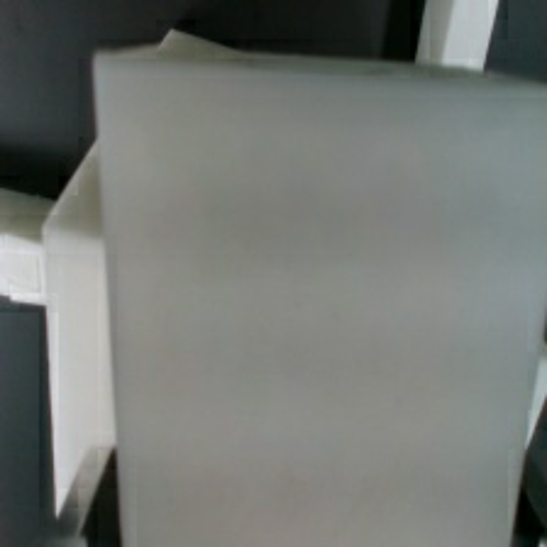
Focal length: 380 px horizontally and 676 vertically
Identify the one closer to the camera: the spot at (x=474, y=25) or the spot at (x=13, y=267). Format: JSON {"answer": "spot at (x=474, y=25)"}
Distance of the spot at (x=125, y=35) from the lens? Give it in centimeters. Format: JSON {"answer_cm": 19.7}
quick q: the spot at (x=40, y=172) under 40 cm from the cam? Format: JSON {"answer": true}
How far away from the viewer does the spot at (x=64, y=128) sit? Give it in centimeters. Format: JSON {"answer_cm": 20.8}
How far from the spot at (x=13, y=267) is the spot at (x=125, y=35)? Give it in centimeters. Format: JSON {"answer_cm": 8.7}
Are the camera and the spot at (x=264, y=37) separated by more than 50 cm? Format: JSON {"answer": false}
